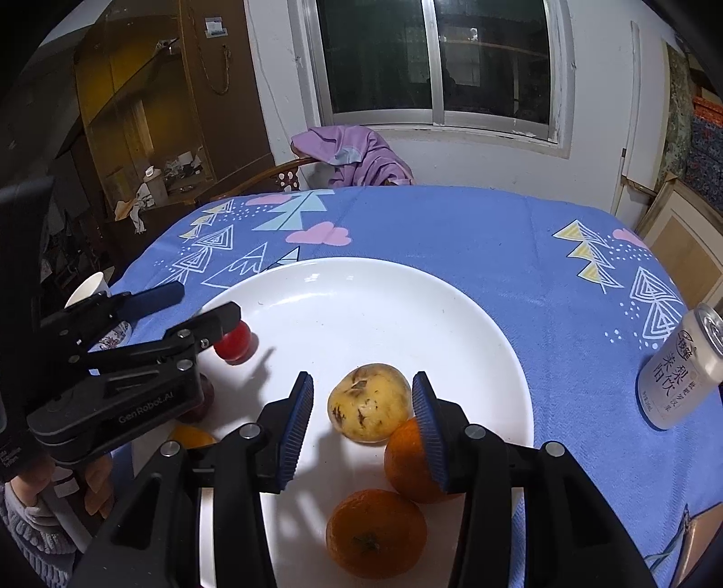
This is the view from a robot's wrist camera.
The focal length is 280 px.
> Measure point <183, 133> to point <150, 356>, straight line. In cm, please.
About 166.6 cm.
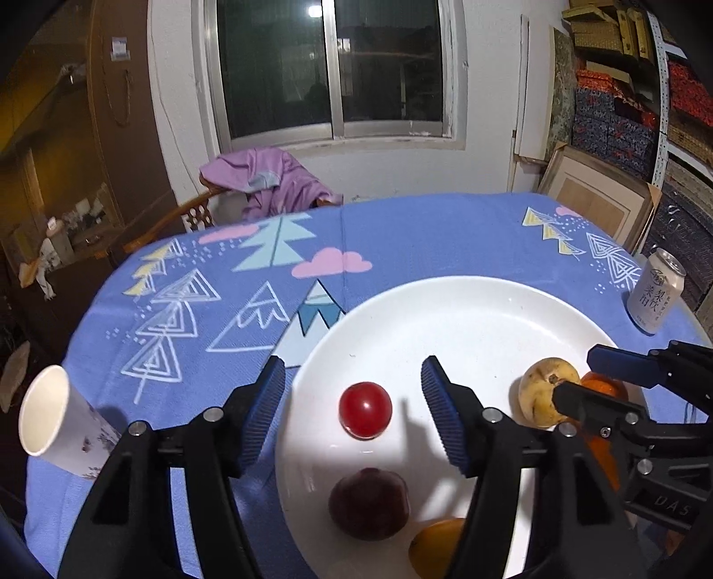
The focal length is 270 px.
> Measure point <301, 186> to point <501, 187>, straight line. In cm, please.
About 105.4 cm.
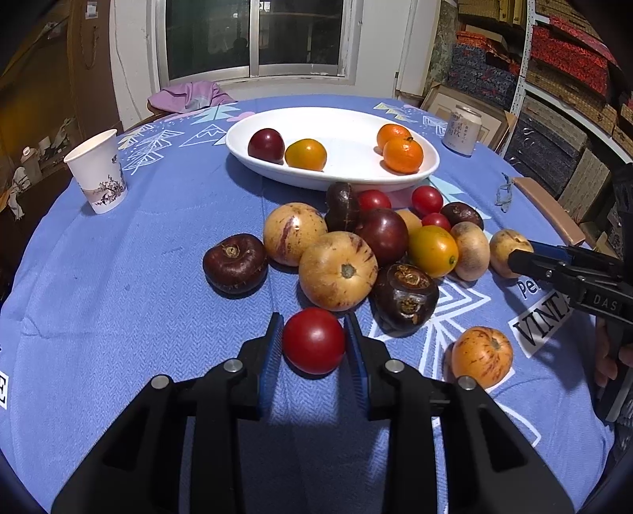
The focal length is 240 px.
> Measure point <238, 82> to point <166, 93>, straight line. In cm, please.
About 44.6 cm.
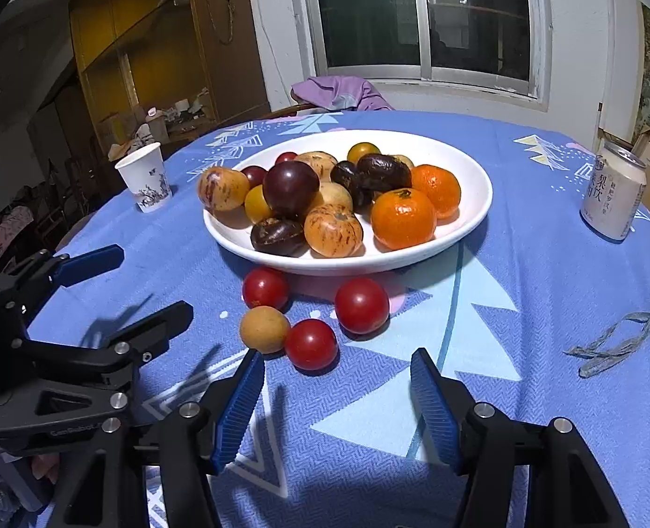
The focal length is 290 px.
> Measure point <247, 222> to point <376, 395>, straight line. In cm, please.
About 18.2 cm.
